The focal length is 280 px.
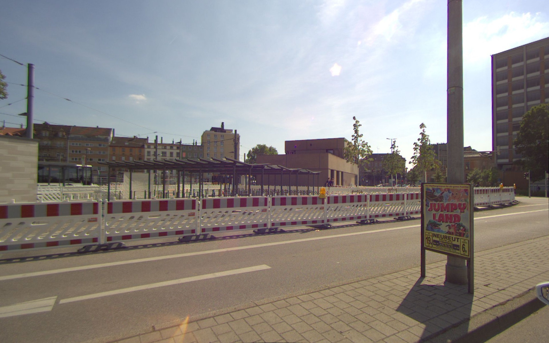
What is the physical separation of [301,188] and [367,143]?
13886 mm

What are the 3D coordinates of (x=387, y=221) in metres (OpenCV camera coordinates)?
(3.98, 1.66, 10.14)

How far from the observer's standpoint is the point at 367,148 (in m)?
18.9

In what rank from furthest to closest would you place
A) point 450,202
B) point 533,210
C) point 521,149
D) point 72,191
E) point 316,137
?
point 521,149 → point 316,137 → point 72,191 → point 533,210 → point 450,202

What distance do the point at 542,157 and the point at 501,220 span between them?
59.3 meters

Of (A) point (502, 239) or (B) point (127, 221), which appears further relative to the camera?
(B) point (127, 221)

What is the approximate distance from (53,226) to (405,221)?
12209mm

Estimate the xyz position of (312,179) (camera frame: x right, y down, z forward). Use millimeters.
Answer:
(4065, 603, 31891)

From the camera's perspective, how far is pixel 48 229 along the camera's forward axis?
7.88 meters

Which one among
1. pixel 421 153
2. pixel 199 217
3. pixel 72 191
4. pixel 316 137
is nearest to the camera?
pixel 199 217

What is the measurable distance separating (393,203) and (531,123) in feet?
175

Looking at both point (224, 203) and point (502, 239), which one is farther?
point (224, 203)

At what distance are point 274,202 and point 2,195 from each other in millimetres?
9014

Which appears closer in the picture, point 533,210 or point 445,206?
point 445,206

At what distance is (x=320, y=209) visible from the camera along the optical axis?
44.2 ft

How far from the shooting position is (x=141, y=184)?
20361 millimetres

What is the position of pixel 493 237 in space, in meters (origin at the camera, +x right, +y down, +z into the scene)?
(5.36, 1.52, 6.96)

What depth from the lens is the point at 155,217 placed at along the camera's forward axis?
12.3m

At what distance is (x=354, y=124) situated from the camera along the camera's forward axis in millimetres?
19811

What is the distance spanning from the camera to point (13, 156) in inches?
377

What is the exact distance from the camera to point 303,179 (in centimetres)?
3236

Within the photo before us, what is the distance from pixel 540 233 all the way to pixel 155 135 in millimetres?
37583

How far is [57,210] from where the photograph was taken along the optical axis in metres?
5.91
